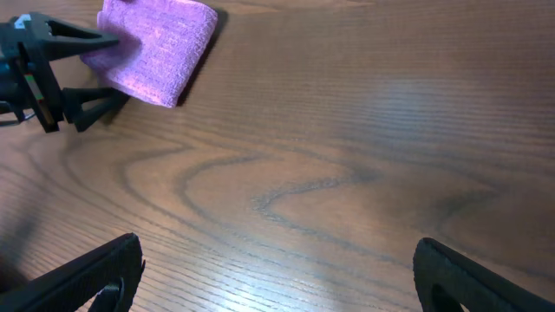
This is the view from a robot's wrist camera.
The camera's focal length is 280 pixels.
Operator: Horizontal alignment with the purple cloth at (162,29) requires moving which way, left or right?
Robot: Left, as far as I can tell.
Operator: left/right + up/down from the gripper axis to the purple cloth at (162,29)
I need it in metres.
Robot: The gripper should go 0.137 m left and 0.069 m up.
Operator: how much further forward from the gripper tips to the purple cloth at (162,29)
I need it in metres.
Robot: Estimated 0.296 m.
